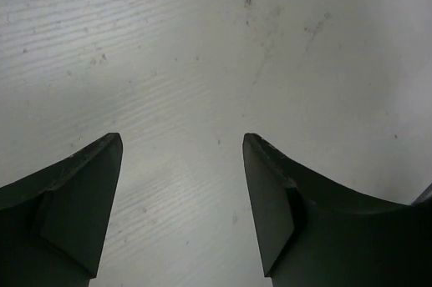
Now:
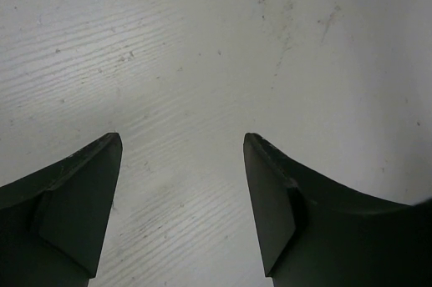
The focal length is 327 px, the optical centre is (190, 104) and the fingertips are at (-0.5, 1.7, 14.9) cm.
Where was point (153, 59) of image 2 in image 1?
[127, 63]
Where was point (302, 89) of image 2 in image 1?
[281, 98]
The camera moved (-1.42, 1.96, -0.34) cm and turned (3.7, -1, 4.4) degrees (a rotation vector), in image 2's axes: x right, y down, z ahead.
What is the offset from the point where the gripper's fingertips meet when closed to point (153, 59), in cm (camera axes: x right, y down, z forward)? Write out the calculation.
In image 1: (127, 63)
Lens distortion: small
Without the rotation = (127, 63) rotated by (-3.7, 1, -4.4) degrees = (131, 89)
Parallax in y = 89 - 59 = 30 px
Pixels from centre = 89 - 104 = -15 px
Depth = (focal length * move down - pixels from centre * move ahead) / parallax = (327 * 1.96 - (-15) * (-0.34)) / 30 = (640.92 - 5.1) / 30 = 635.82 / 30 = 21.2 cm
Right of the camera = (x - centre x) * depth / focal length = (153 - 190) * 21.2 / 327 = -2.4 cm
Down from the camera = (y - centre y) * depth / focal length = (59 - 104) * 21.2 / 327 = -2.9 cm
Offset = (right, down, depth) - fingertips = (-2.4, -2.9, 21.2) - (-0.5, 1.7, 14.9) = (-1.9, -4.6, 6.3) cm
Between the fingers? no
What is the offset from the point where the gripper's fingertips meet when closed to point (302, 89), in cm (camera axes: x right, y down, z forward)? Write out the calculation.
In image 1: (281, 98)
Lens distortion: small
Without the rotation = (281, 98) rotated by (-3.7, 1, -4.4) degrees = (287, 112)
Parallax in y = 112 - 89 = 23 px
Pixels from centre = 112 - 104 = 8 px
Depth = (focal length * move down - pixels from centre * move ahead) / parallax = (327 * 1.96 - 8 * (-0.34)) / 23 = (640.92 - (-2.72)) / 23 = 643.64 / 23 = 28.0 cm
Right of the camera = (x - centre x) * depth / focal length = (302 - 190) * 28.0 / 327 = 9.6 cm
Down from the camera = (y - centre y) * depth / focal length = (89 - 104) * 28.0 / 327 = -1.3 cm
Offset = (right, down, depth) - fingertips = (9.6, -1.3, 28.0) - (-0.5, 1.7, 14.9) = (10.1, -3.0, 13.1) cm
Between the fingers? no
